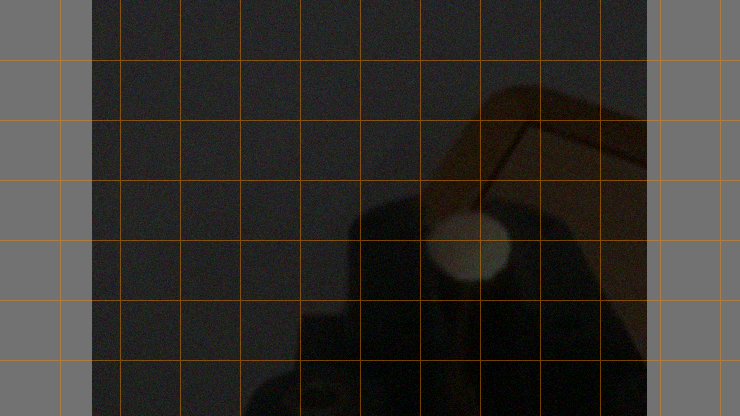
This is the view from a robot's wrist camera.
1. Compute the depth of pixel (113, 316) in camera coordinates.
136 millimeters
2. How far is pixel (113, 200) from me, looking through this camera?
147 millimeters
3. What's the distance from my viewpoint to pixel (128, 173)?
150 millimeters
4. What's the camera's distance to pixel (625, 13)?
192 millimeters
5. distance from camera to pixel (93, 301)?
137 millimeters
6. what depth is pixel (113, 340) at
134 millimeters
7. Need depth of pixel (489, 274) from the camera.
90 millimeters
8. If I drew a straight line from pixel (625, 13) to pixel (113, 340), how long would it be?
131 millimeters
